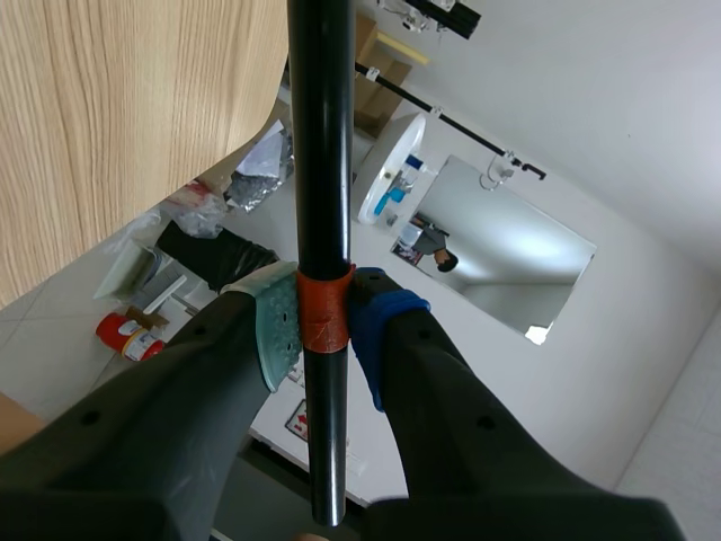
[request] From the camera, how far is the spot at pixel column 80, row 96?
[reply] 0.23 m.
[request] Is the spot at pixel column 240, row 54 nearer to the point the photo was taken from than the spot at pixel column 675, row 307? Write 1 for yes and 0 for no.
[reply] 1
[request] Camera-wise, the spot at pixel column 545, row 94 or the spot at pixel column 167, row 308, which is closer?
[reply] The spot at pixel column 545, row 94.
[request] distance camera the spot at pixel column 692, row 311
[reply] 2.26 m.
